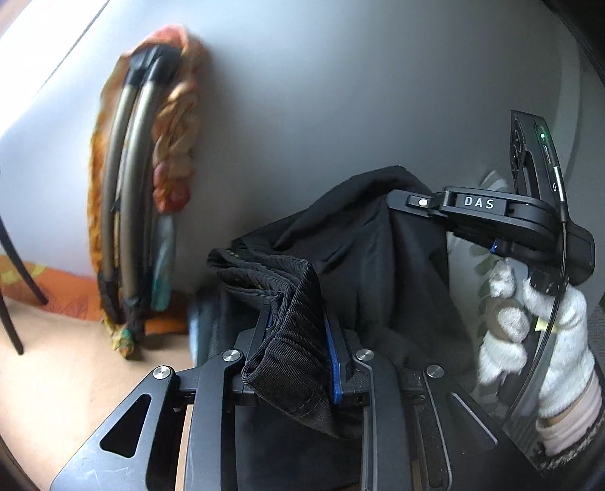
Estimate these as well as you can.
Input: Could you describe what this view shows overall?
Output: Black jaws at the bottom of the view hold a bunched part of a dark piece of fabric against a pale grey surface. On the right, a hand in a whitish glove holds another black device marked DAS, whose tip reaches the cloth. On the left there is an orange patterned item with dark and metallic curved bars, near a peach-coloured area.
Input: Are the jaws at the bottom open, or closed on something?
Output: Closed on some dark fabric.
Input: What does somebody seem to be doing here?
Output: Someone seems to be handling or folding a dark piece of fabric with gripping devices.
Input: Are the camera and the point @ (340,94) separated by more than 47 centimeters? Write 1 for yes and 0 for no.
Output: 0
